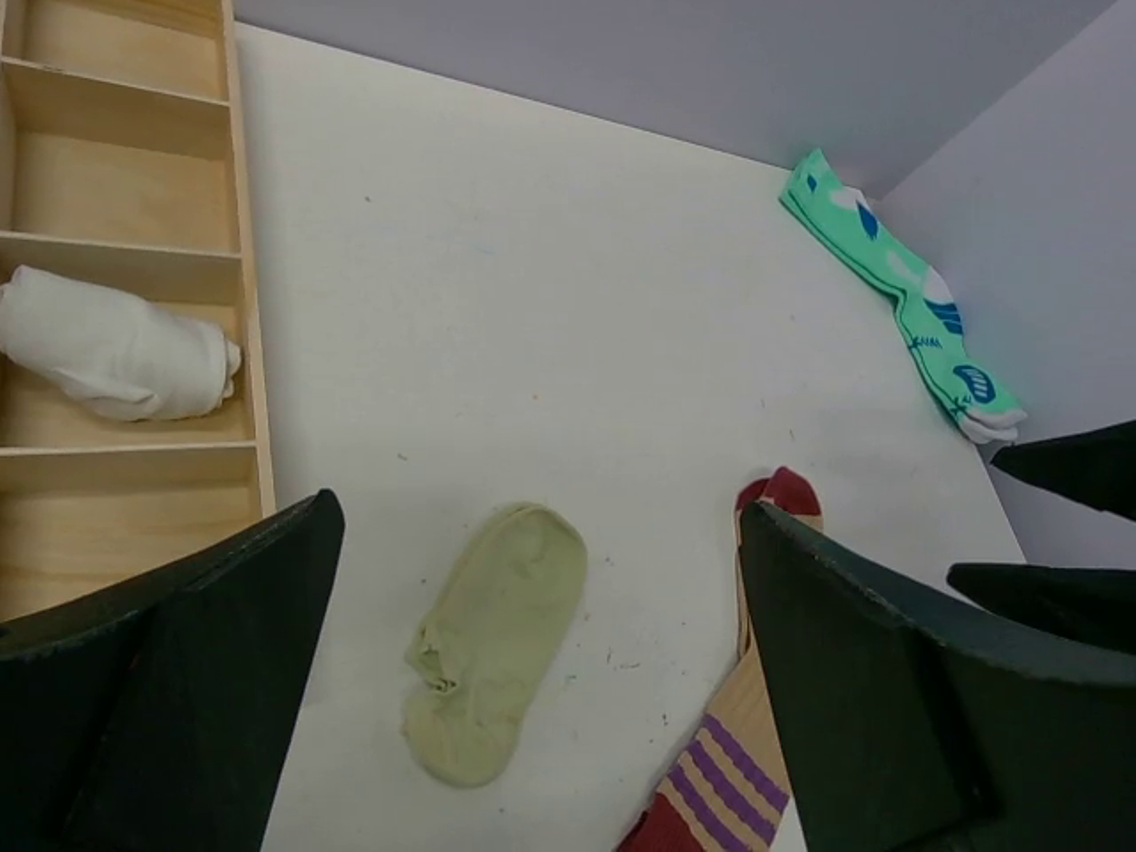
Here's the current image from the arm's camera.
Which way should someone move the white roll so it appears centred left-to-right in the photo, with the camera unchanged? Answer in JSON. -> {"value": "right"}
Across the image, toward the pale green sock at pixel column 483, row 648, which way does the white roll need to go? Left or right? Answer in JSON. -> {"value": "right"}
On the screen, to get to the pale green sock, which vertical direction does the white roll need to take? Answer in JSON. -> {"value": "down"}
